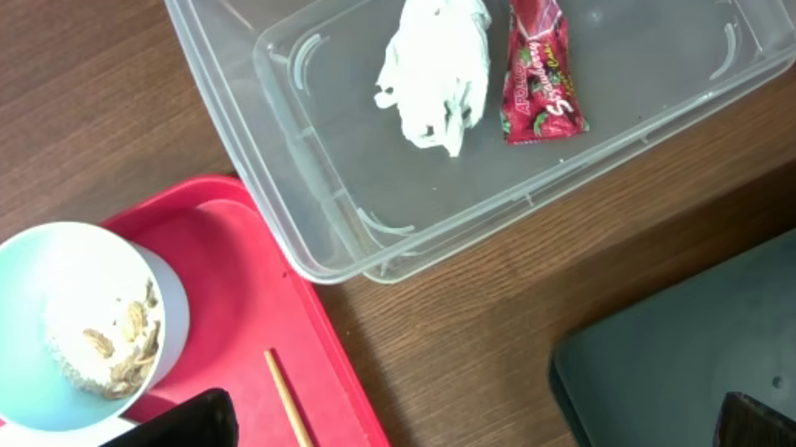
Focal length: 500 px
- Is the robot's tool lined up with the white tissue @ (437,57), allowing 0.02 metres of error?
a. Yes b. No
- b.
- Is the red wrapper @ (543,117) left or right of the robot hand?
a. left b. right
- b.
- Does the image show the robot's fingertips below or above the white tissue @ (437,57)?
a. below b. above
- a.
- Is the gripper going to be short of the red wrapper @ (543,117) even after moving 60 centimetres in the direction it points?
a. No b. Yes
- a.
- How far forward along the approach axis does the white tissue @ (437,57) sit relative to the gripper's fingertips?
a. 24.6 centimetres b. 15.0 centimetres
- a.
